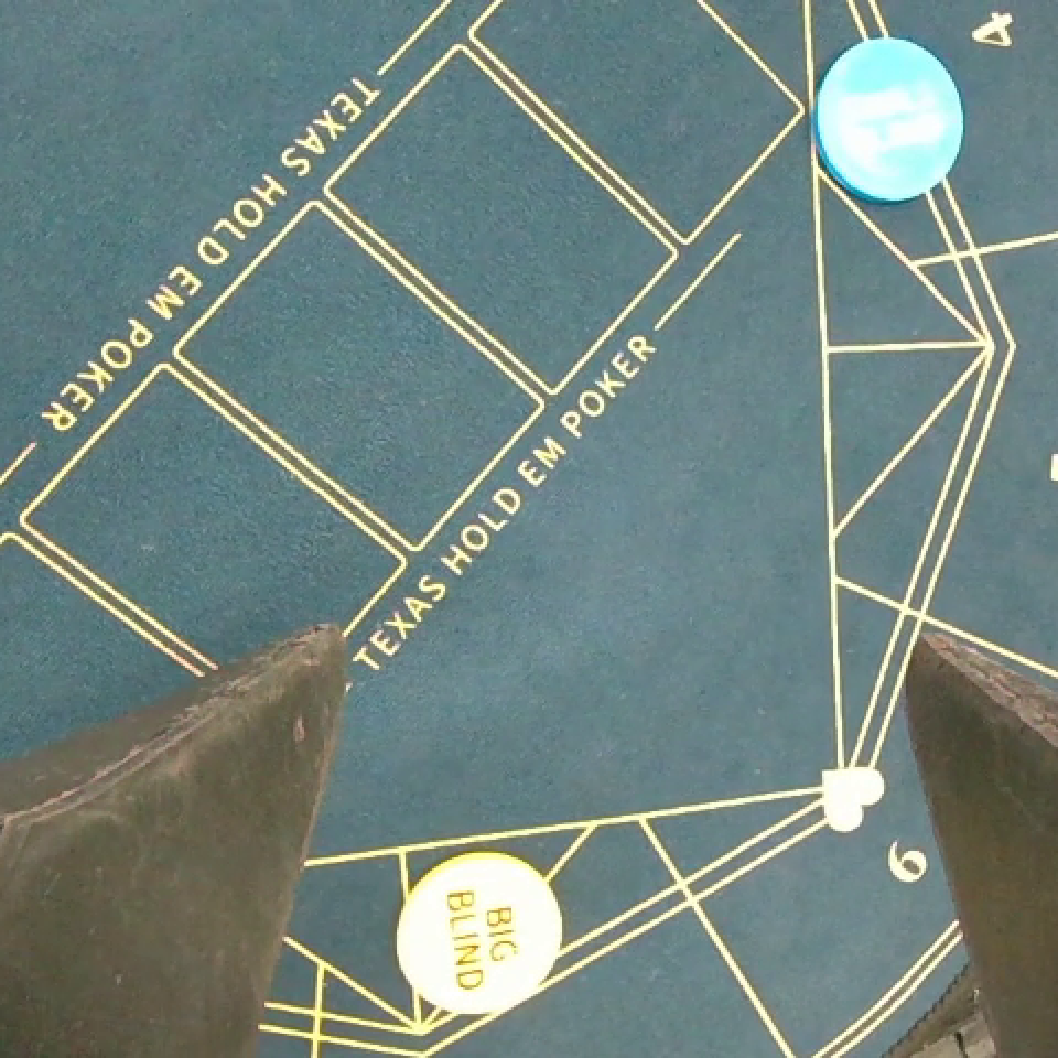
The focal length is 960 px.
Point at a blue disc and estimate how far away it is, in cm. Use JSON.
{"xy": [889, 109], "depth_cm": 30.1}
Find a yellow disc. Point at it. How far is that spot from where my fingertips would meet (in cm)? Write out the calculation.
Where the fingertips would meet: pixel (619, 651), depth ≈ 14.9 cm
Yellow disc: pixel (479, 915), depth ≈ 29.3 cm
Forward = object depth − fingertip depth = 29.3 − 14.9 = 14.4 cm
Right of the fingertips ≈ -4.6 cm
Down from the fingertips ≈ 9.9 cm
Distance = √(forward² + right² + down²) = √(14.4² + (-4.6)² + 9.9²) = 18.1 cm
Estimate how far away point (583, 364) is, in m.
0.292
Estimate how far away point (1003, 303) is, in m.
0.321
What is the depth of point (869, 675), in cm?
32.1
